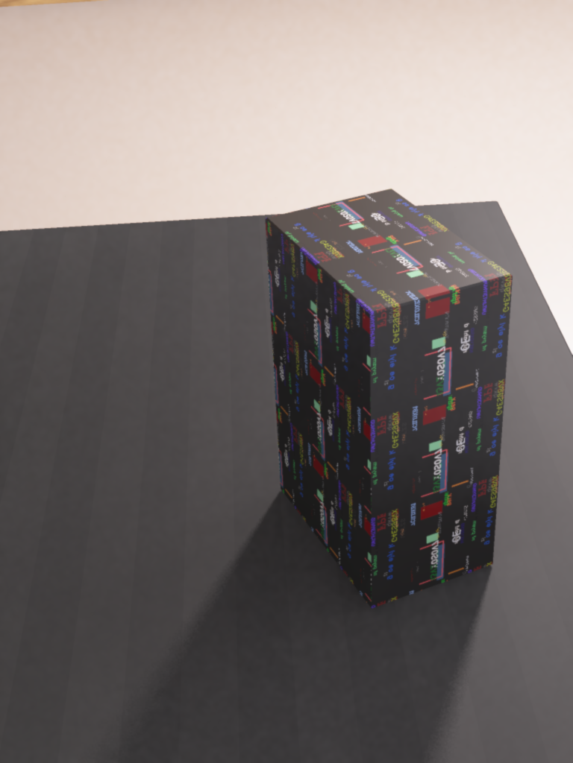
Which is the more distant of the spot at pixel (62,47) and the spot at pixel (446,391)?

the spot at pixel (62,47)

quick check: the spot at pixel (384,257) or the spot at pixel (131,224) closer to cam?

the spot at pixel (384,257)

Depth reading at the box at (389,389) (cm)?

49.5 centimeters

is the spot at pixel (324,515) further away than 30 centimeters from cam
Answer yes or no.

yes

